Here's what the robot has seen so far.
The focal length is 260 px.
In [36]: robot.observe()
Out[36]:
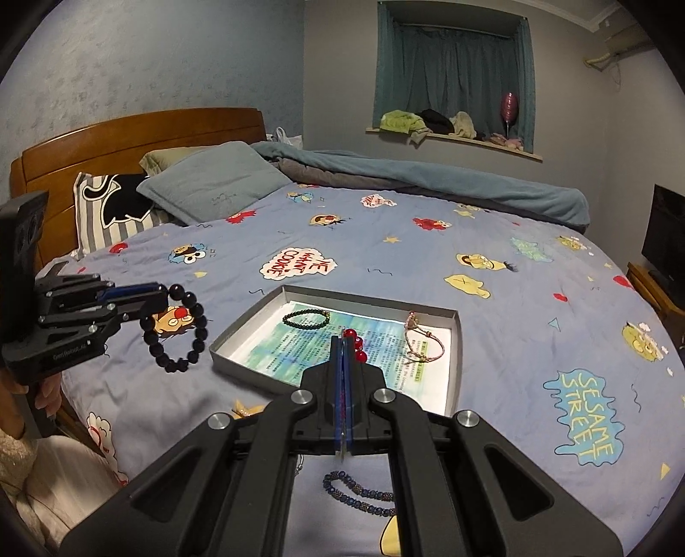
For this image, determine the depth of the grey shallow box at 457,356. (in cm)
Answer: 28.3
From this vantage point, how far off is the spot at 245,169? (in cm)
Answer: 113.2
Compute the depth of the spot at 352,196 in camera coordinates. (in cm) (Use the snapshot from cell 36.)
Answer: 107.2
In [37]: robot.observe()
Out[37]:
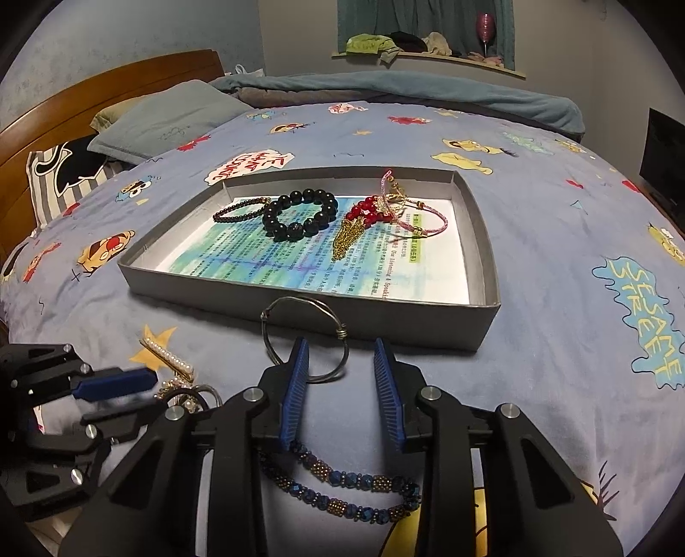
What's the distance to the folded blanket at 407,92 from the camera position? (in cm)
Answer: 86.6
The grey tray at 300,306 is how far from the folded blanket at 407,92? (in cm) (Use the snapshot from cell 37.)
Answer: 112.5
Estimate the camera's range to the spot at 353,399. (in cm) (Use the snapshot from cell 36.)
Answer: 8.1
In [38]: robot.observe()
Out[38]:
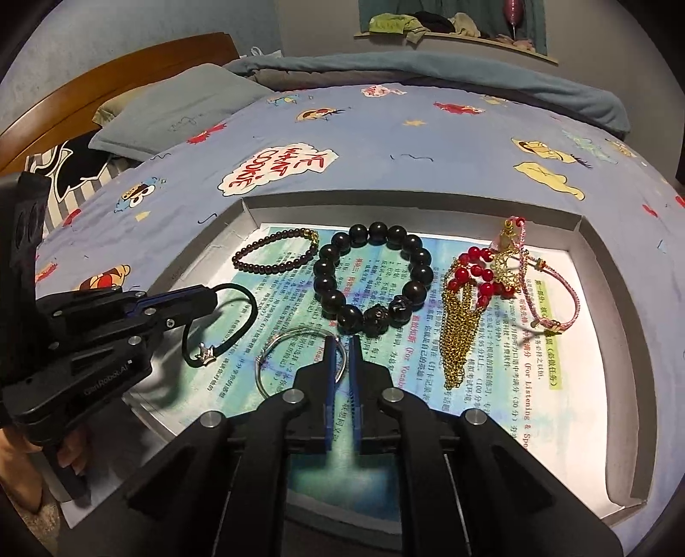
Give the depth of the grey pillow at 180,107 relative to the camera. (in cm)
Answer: 61.3
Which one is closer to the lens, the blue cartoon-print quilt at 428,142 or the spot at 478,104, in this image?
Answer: blue cartoon-print quilt at 428,142
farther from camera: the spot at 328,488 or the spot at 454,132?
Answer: spot at 454,132
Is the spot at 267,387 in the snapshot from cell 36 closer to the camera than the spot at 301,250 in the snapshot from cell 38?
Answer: no
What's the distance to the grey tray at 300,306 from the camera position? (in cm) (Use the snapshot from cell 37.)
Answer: 13.0
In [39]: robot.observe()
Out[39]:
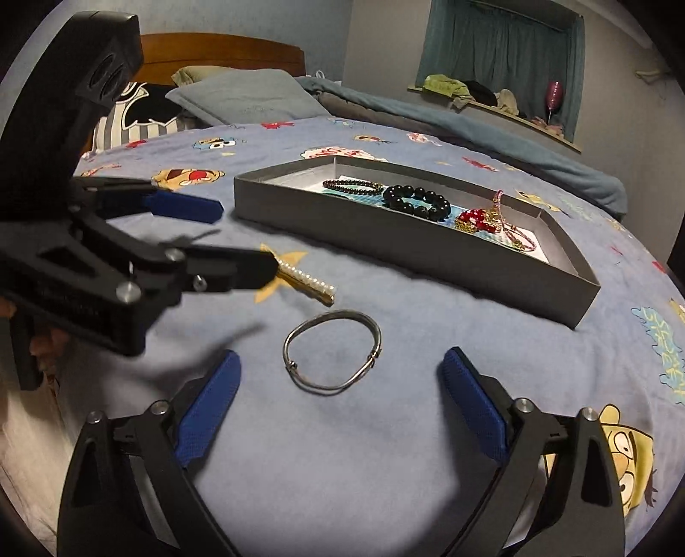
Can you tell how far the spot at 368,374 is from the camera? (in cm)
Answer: 11.0
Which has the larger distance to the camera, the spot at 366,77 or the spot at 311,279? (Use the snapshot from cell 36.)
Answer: spot at 366,77
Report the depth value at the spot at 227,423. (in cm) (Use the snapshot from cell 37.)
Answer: 6.3
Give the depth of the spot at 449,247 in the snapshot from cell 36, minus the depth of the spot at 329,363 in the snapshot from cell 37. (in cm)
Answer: 51.0
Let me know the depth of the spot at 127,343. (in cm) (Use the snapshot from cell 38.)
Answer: 8.5
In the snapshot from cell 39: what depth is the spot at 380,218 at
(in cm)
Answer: 15.5
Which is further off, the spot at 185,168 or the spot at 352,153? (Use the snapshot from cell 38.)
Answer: spot at 185,168
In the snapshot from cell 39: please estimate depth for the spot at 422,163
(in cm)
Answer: 49.7
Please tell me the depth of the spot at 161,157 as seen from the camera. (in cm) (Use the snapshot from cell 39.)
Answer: 43.8
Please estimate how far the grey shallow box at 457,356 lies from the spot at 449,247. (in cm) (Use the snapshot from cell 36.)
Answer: 42.6
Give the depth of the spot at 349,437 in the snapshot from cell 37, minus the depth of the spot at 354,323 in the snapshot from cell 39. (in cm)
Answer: -2.7
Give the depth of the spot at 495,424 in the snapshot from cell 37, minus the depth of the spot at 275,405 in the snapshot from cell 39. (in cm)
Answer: -3.9
